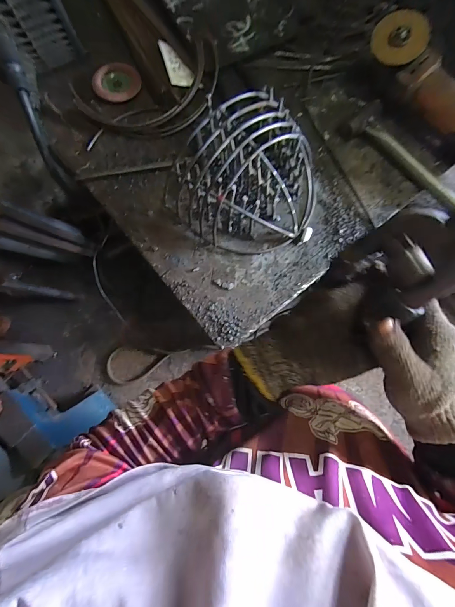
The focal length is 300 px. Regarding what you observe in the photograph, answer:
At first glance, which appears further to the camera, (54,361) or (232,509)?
(54,361)

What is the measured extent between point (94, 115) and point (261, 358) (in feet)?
1.731

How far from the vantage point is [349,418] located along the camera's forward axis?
1.024 feet

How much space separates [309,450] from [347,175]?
43.6 centimetres

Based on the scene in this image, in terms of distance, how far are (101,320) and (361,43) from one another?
1.282 metres

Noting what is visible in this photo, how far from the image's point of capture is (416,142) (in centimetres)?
51.3

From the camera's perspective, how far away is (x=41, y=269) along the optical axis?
57.25 inches

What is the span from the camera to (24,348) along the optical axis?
1.234 metres

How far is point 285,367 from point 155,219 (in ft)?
1.104

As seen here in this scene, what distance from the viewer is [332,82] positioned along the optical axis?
55.2 centimetres

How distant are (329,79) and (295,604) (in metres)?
0.712

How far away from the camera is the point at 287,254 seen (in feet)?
1.535

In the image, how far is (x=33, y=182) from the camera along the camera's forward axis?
3.680 ft

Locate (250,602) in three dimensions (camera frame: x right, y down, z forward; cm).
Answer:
(1.0, 13.3, 13.2)

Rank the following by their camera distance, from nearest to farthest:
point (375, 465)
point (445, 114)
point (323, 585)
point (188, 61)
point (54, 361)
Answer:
point (323, 585), point (375, 465), point (445, 114), point (188, 61), point (54, 361)

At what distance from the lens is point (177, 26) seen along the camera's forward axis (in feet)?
1.800

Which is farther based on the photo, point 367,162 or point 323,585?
point 367,162

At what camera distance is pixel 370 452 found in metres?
0.280

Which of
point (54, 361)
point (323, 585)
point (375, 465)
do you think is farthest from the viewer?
point (54, 361)

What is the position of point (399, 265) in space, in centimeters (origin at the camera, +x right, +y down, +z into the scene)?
(14.0, -3.1, 24.2)

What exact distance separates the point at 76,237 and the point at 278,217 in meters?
1.077

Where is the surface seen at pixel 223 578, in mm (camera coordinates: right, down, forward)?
(-2, 121, 131)

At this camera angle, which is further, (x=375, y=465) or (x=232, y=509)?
(x=375, y=465)
